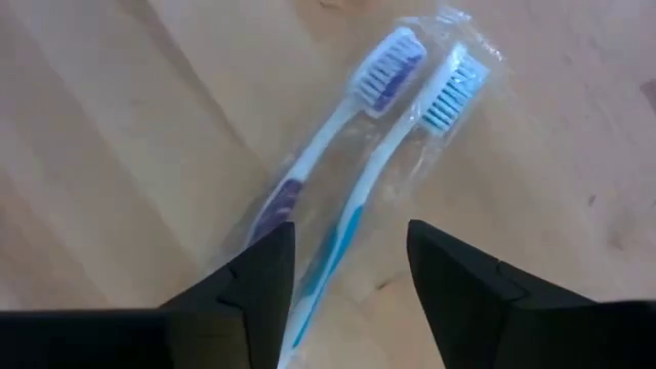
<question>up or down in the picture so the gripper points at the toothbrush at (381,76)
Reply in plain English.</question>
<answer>The answer is up.</answer>
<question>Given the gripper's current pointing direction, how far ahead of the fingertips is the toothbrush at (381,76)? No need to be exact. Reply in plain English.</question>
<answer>Still 29 mm.</answer>
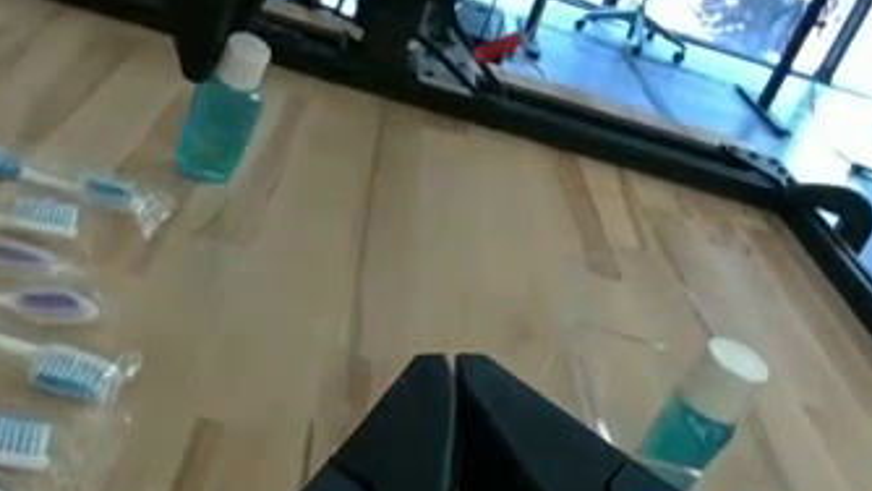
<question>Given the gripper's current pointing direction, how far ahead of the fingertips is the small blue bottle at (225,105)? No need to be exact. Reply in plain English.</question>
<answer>Still 346 mm.</answer>
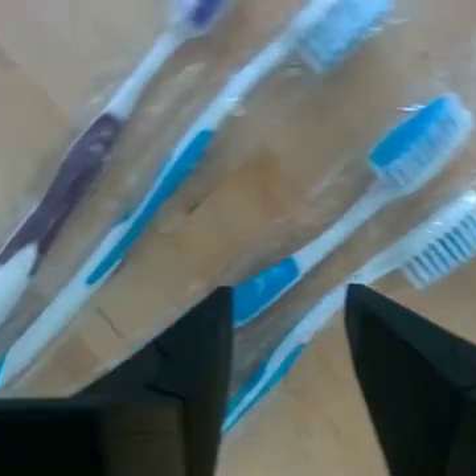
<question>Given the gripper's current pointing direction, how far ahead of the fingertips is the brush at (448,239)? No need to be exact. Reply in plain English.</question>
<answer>Still 17 mm.</answer>
